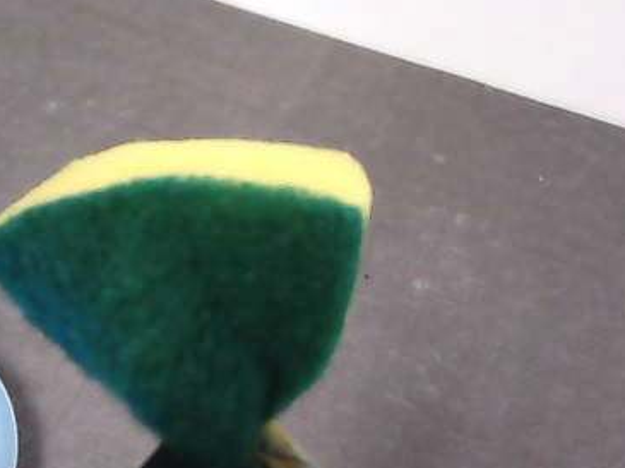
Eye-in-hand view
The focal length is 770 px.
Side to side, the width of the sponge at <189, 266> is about 4.4 cm.
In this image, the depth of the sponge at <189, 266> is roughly 10.2 cm.
